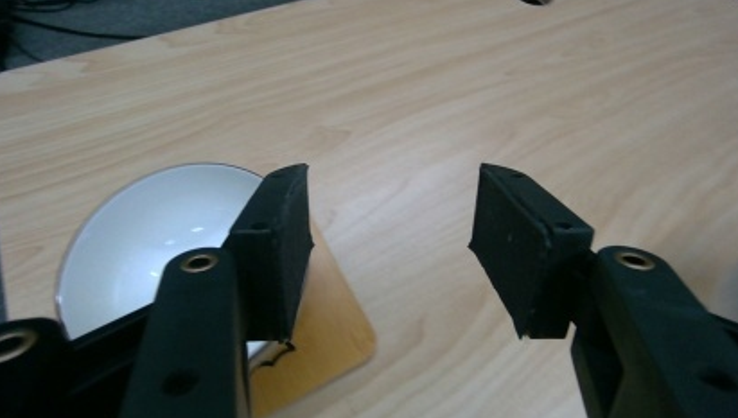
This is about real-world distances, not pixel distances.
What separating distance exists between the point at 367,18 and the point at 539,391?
36.6cm

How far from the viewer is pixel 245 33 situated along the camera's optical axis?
374mm

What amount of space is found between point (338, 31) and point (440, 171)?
187 mm

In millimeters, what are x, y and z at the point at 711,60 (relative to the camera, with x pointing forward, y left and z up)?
(421, -373, 162)

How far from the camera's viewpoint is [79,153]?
0.291m

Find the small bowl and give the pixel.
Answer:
[155,252]

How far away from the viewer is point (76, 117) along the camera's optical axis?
0.307 m

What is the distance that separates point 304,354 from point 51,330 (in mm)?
183

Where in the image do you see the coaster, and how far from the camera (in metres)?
(336, 332), 0.239 metres

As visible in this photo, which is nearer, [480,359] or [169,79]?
[480,359]

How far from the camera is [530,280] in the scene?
8.4cm

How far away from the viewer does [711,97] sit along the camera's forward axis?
39.0cm

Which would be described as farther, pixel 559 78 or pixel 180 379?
pixel 559 78

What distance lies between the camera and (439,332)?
0.249 m

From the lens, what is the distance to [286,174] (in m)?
0.106

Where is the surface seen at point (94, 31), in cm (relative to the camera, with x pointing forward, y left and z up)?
(121.2, 85.9, 55.6)

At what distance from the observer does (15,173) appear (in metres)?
0.278

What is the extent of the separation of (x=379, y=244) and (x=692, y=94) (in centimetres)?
36.6

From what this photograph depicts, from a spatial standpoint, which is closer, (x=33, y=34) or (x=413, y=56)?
(x=413, y=56)
